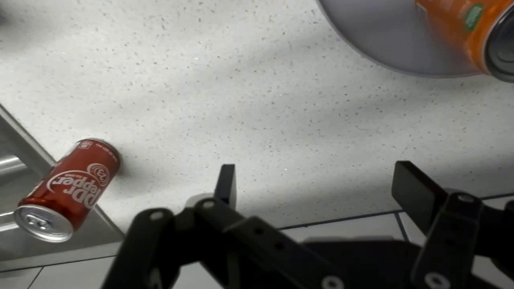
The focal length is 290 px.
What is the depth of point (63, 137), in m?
0.349
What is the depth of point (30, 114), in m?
0.331
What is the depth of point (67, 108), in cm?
32.4
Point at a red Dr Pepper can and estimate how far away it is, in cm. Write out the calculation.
Location: (52, 211)
Edge pixels: (50, 172), (91, 209)
Size in the image = sqrt((91 - 50)^2 + (209 - 172)^2) = 55 px
Physical size: about 5.3 cm
Depth = focal length * physical size / size in the image = 290 * 5.3 / 55 = 27.9 cm
